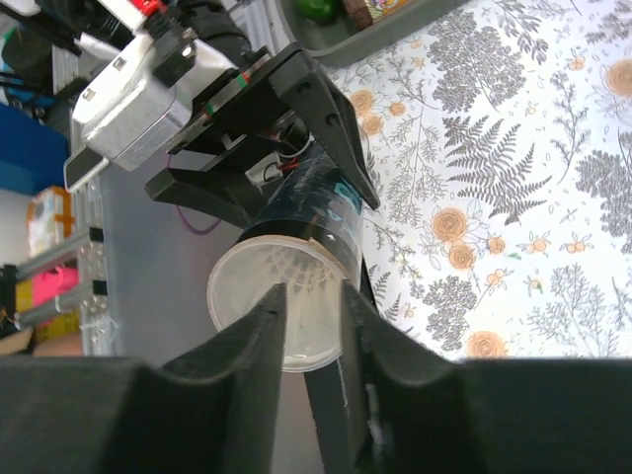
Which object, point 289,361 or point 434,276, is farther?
point 434,276

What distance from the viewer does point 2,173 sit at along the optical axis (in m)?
1.871

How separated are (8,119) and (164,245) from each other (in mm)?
1852

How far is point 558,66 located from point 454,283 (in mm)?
275

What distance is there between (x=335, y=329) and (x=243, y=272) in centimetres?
5.0

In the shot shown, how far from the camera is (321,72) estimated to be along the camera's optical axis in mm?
203

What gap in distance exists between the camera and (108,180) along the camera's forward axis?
0.786 m

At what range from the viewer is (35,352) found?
0.883 m

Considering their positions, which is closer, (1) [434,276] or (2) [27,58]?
(1) [434,276]

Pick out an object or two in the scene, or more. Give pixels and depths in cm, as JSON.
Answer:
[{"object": "white feather shuttlecock", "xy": [296, 271], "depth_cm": 19.5}]

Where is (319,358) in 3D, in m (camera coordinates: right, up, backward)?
(0.001, -0.054, -0.177)

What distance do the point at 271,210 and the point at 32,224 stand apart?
2.388 metres

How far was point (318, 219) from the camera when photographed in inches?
7.13

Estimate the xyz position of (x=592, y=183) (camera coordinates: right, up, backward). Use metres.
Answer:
(0.292, 0.061, -0.405)

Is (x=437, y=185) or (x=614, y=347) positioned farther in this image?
(x=437, y=185)

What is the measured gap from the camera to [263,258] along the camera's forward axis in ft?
0.584

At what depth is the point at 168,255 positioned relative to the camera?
67.4 centimetres

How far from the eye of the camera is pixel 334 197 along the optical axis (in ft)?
0.713
